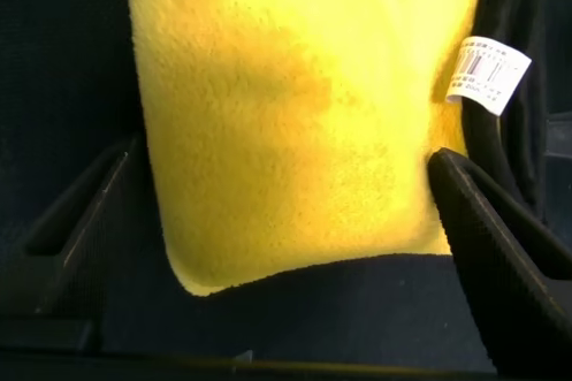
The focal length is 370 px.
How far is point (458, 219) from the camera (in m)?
0.097
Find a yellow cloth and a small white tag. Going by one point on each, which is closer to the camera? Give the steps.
Yellow cloth: at (294, 68), depth ≈ 9.8 cm
Small white tag: at (490, 68), depth ≈ 12.0 cm
Compare the depths: 9.8 < 12.0
Closer to the camera: yellow cloth
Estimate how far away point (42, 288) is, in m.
0.067
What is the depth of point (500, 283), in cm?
8.0
